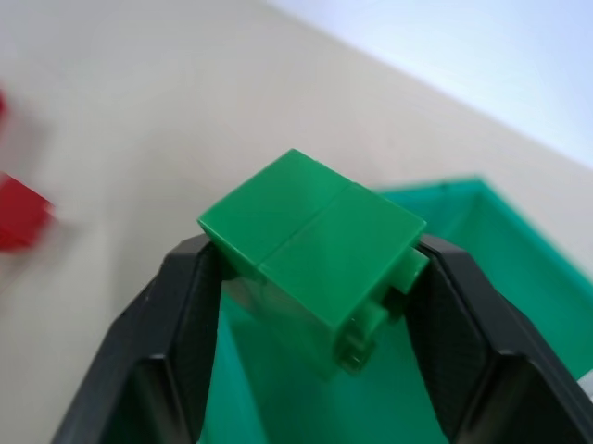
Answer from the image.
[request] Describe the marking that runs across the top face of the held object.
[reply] A thin straight seam line runs across its top face.
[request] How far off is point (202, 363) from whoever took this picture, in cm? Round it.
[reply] roughly 7 centimeters
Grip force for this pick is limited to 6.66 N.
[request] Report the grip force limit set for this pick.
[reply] 6.66 N
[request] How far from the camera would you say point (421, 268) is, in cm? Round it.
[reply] roughly 8 centimeters
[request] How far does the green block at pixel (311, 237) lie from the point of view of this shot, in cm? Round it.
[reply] roughly 8 centimeters
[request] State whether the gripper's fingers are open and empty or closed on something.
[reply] The gripper is closed on an object.
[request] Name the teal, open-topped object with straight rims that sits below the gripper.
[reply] An open bin or box
